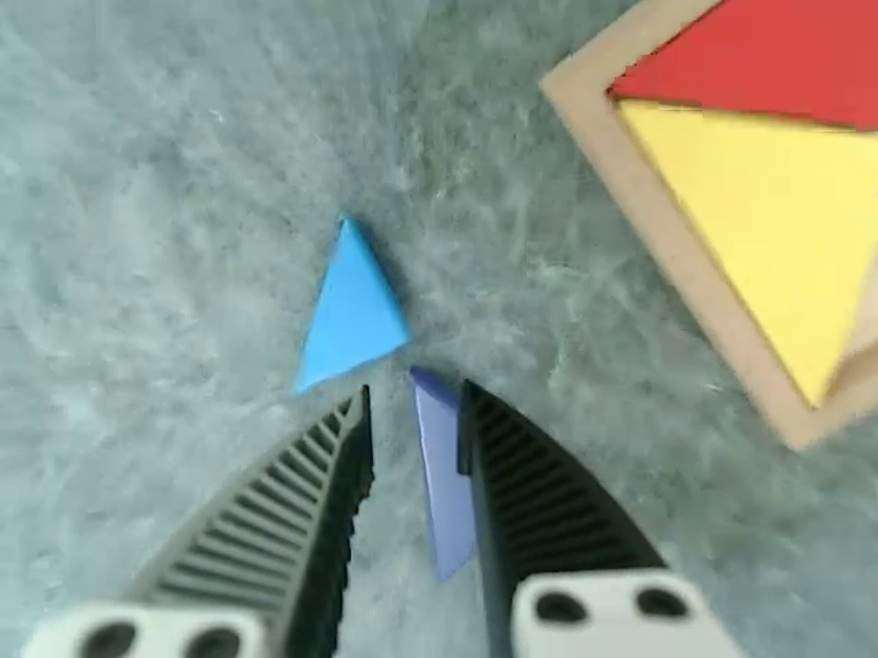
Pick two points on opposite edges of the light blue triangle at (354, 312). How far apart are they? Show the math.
Actual size: about 2.5 cm
Edge pixels: (316, 303), (407, 326)
Size in the image = sqrt((407 - 316)^2 + (326 - 303)^2) = 94 px
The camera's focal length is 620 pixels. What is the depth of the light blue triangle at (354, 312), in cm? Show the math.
Distance from the camera = focal length * actual size / size in the image = 620 * 2.5 / 94 = 16.5 cm
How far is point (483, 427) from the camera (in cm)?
11.5
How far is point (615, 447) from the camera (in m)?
0.179
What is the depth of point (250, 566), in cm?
8.2
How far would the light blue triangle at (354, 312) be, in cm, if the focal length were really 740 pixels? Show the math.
Distance from the camera = focal length * actual size / size in the image = 740 * 2.5 / 94 = 19.7 cm
